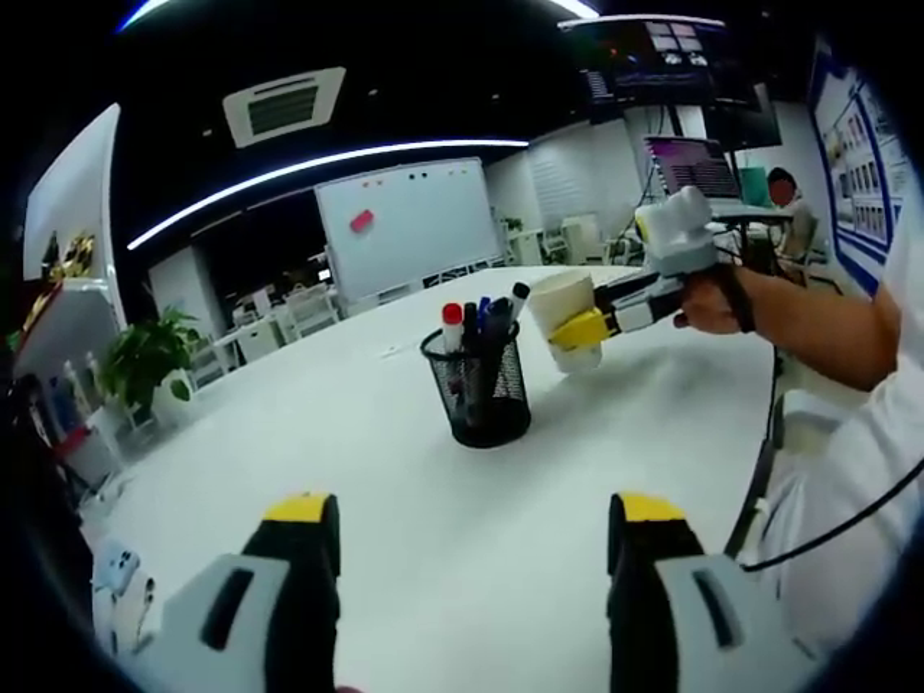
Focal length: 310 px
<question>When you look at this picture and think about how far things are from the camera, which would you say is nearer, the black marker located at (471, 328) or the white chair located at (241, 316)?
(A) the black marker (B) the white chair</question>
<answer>A</answer>
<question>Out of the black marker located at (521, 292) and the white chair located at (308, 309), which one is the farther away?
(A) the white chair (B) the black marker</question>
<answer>A</answer>
